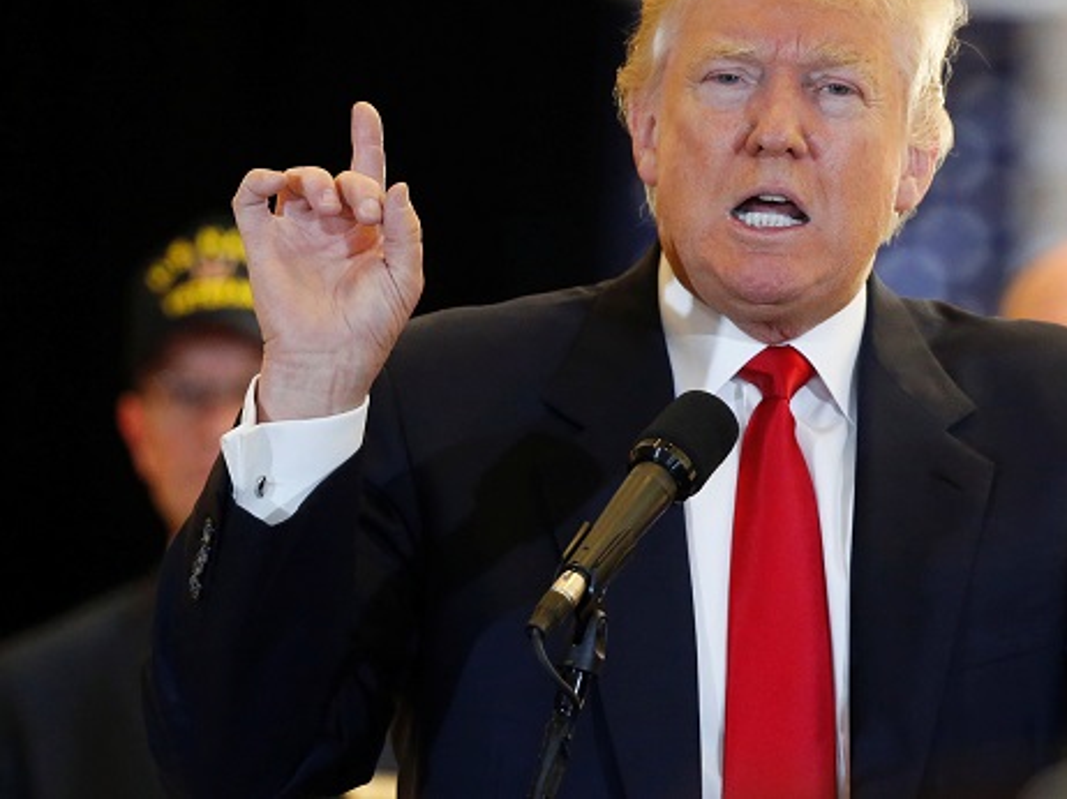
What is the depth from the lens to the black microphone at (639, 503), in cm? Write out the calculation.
Edges: (722, 400), (528, 626)
Physical size parallel to the image plane ≈ 16.0 cm
Apparent size = √((722 − 528)² + (626 − 400)²) = 298 px
Focal length ≈ 14510 px
Depth = focal length × physical size ÷ apparent size = 14510 × 16.0 ÷ 298 = 779.1 cm
